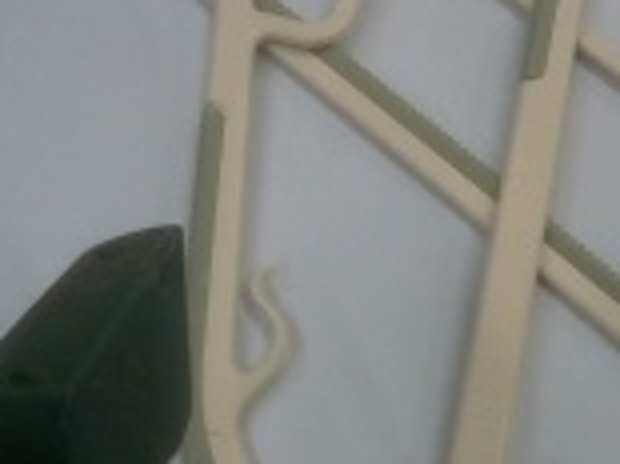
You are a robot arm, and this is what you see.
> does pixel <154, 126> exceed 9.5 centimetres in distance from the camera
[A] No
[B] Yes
B
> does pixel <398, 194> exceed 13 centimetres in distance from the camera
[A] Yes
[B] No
A
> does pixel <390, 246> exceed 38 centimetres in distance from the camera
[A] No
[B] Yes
A
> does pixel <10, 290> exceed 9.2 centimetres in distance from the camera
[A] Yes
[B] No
A
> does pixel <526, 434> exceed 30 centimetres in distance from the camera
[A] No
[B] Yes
A
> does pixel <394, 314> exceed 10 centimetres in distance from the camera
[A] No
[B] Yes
B
